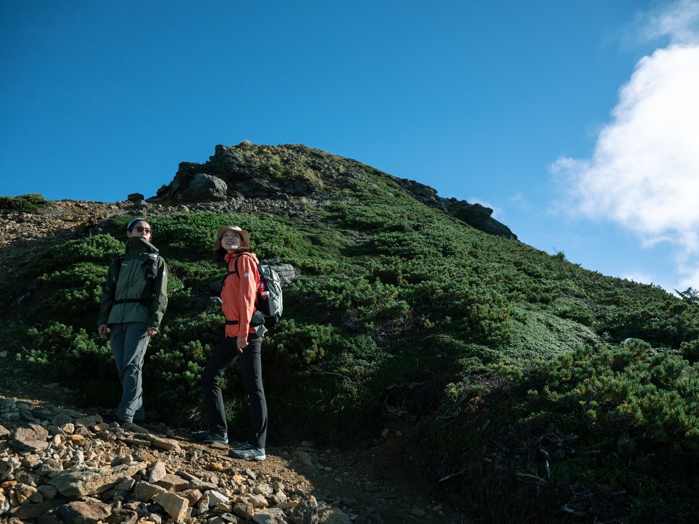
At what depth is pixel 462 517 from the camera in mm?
4637

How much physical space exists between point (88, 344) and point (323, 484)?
4590mm

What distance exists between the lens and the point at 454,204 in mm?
34828

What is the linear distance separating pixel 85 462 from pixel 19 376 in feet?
13.5

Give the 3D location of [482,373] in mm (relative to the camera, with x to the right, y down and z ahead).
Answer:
(1850, 1540, 6401)

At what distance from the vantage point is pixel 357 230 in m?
18.8

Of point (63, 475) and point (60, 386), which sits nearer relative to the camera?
point (63, 475)

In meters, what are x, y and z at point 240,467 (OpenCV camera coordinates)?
(-1.15, 2.17, 4.91)

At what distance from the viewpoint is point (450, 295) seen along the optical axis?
30.8 ft

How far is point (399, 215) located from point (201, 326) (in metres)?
15.2

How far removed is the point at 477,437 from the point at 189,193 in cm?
1927

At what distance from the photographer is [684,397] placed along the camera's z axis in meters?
5.32

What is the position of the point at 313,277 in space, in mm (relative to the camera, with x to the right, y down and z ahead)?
(-844, 363, 11029)

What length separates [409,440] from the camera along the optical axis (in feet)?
18.4

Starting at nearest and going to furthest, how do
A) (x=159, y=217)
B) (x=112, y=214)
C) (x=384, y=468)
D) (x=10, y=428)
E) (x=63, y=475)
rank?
(x=63, y=475), (x=10, y=428), (x=384, y=468), (x=159, y=217), (x=112, y=214)

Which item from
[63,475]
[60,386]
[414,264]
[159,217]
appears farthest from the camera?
[159,217]

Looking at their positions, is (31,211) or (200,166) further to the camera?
(200,166)

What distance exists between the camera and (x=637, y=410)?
4.46 metres

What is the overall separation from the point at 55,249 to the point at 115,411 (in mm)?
7213

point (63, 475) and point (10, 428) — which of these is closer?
point (63, 475)

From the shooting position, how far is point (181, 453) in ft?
16.1

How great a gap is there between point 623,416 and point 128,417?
17.8 feet

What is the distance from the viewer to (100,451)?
14.8ft
